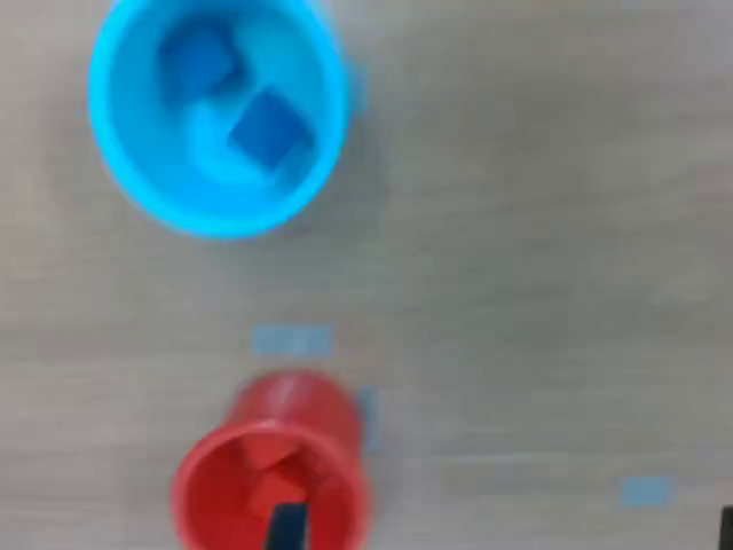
Measured across, the blue cube @ [270, 128] comes to 0.027 m.
The estimated depth of the blue cube @ [270, 128] from the camera is 0.317 m.
From the lens, the light blue bin @ [168, 151] is about 0.324 m away.
